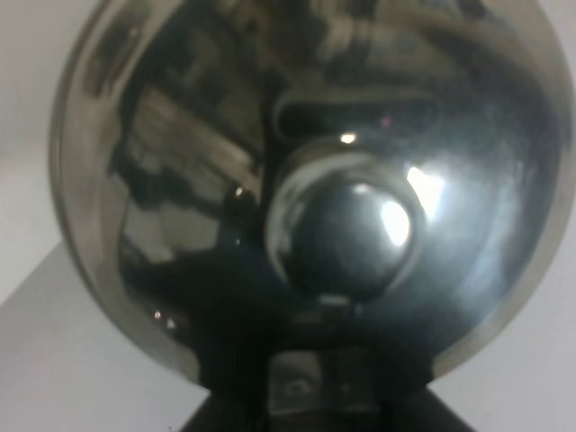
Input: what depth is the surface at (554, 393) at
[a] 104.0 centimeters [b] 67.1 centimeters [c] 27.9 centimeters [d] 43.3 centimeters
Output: [c]
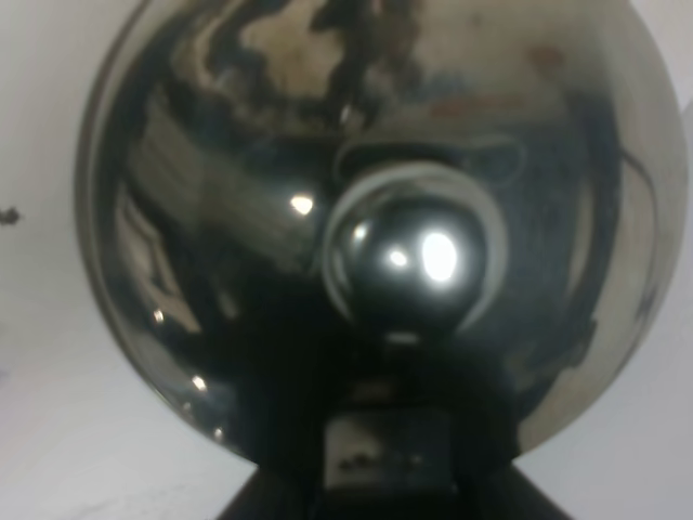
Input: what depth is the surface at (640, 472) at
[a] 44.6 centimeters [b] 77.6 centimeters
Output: [a]
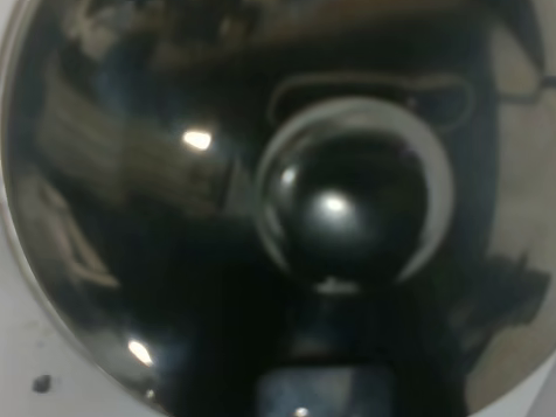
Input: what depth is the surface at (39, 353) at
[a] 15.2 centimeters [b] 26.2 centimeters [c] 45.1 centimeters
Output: [b]
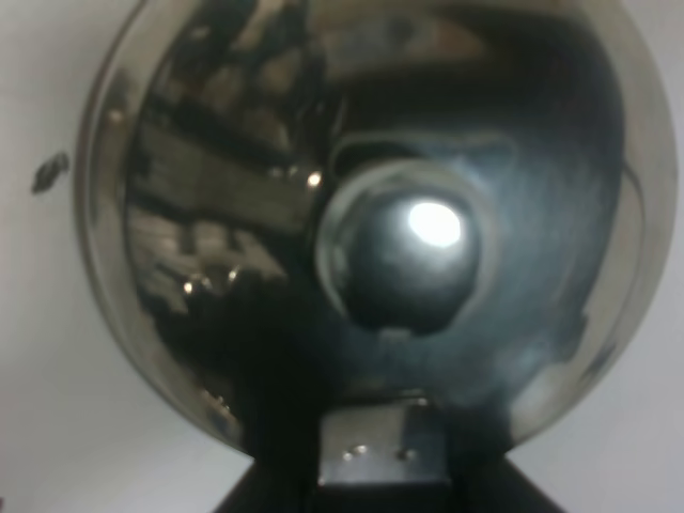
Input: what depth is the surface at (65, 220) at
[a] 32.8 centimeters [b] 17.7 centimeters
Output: [b]
